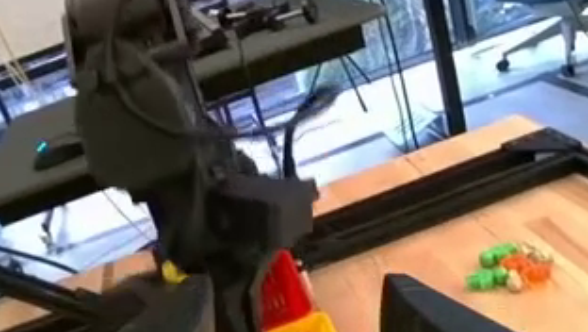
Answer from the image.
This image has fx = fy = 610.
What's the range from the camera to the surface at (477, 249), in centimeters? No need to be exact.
59
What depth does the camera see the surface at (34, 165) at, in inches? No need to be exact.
40
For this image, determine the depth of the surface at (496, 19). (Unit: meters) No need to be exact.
3.71
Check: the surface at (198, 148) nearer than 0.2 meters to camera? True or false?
false
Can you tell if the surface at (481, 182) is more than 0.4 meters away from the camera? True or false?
true
